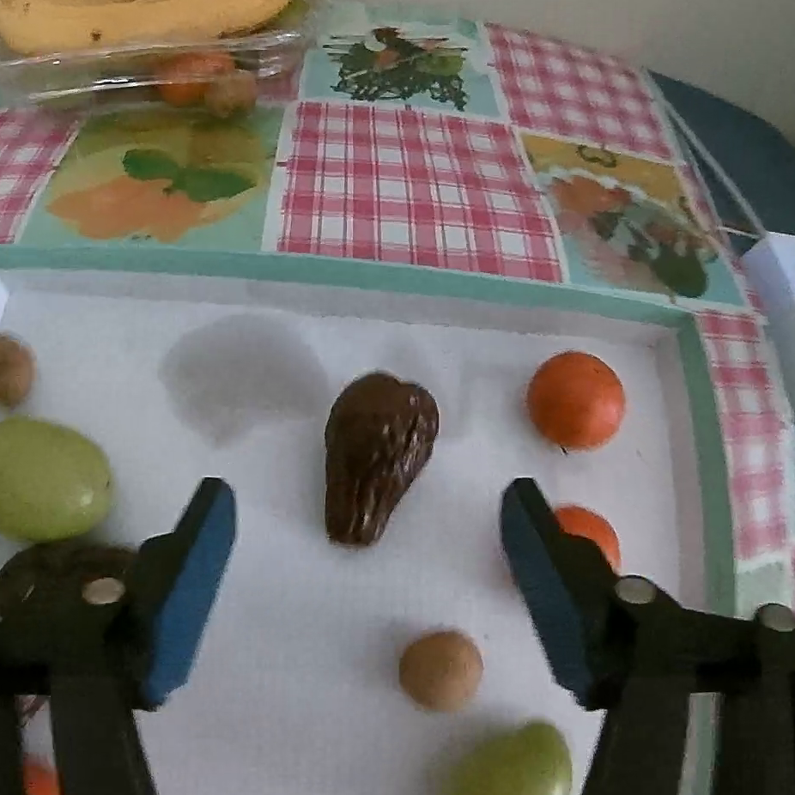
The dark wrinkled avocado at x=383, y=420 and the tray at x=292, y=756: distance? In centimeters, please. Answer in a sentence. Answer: The 3D distance between the dark wrinkled avocado at x=383, y=420 and the tray at x=292, y=756 comes to 11.4 cm.
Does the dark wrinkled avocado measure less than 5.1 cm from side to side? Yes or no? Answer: yes
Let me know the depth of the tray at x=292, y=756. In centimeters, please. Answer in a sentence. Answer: The tray at x=292, y=756 appears at a camera distance of 12.9 cm.
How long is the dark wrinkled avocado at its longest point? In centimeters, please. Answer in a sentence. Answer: The estimated length of the dark wrinkled avocado is 5.2 cm.
